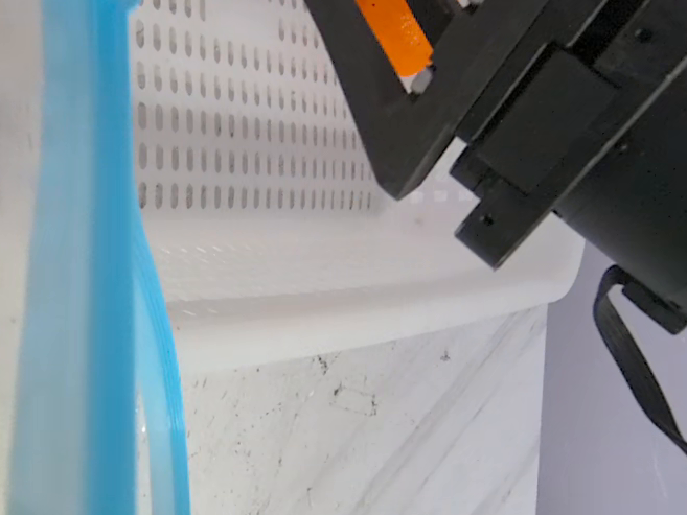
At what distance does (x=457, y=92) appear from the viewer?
0.181m

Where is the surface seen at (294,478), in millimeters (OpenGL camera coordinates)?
(-30, -121, -409)

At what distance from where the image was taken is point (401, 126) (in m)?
0.191

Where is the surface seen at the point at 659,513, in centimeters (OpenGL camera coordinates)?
(28.0, -22.8, -74.0)

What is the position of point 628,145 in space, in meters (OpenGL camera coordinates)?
(0.061, 0.022, -0.190)

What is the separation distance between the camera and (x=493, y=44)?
0.577 ft

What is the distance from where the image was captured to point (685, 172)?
0.617ft

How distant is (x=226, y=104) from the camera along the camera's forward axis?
347mm

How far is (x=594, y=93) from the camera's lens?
0.170 m

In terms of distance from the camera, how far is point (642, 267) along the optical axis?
20.3 centimetres

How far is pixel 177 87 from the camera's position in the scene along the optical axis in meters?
0.320

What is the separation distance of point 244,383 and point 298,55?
0.164 m

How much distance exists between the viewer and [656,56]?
165 mm
